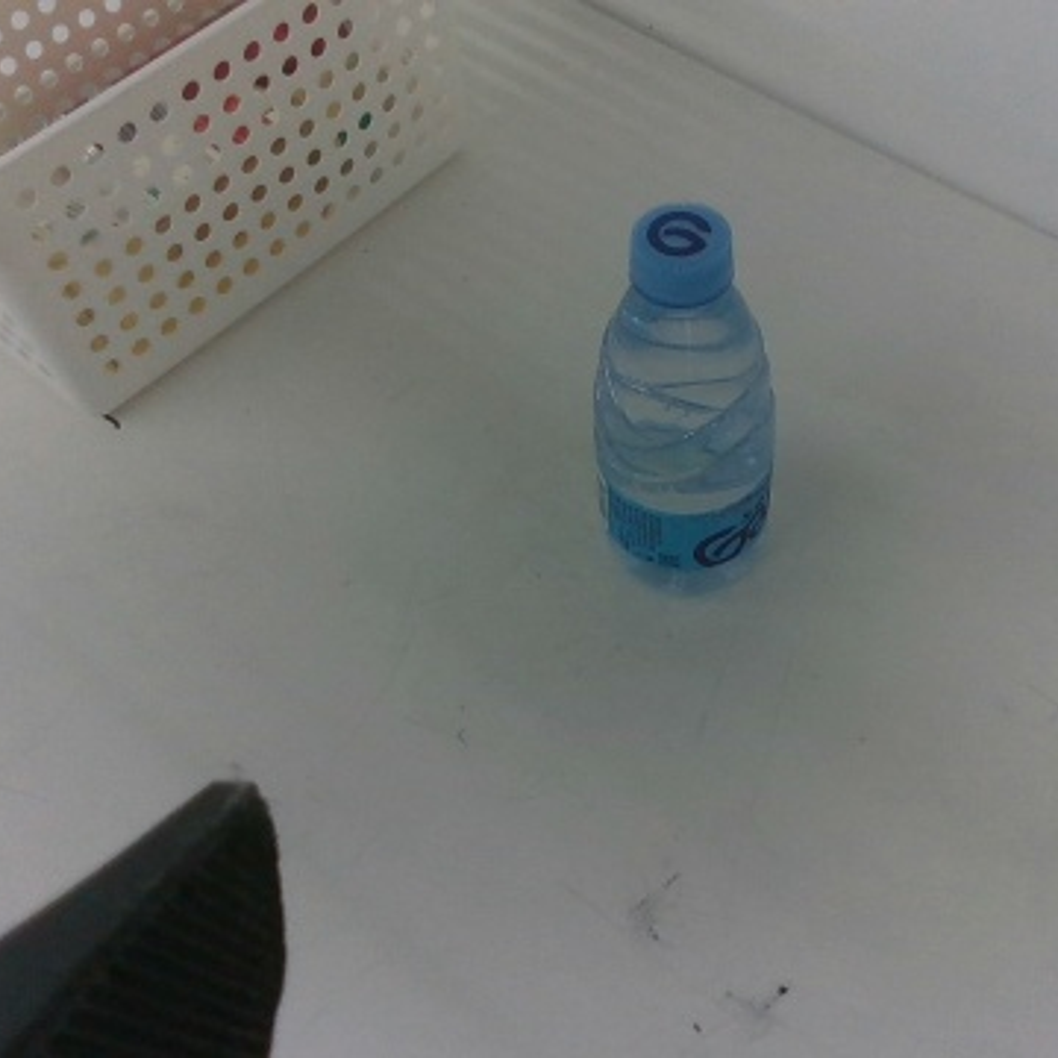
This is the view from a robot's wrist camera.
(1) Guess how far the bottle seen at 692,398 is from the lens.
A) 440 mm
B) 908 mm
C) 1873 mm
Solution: A
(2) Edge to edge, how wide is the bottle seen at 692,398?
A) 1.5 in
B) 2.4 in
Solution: B
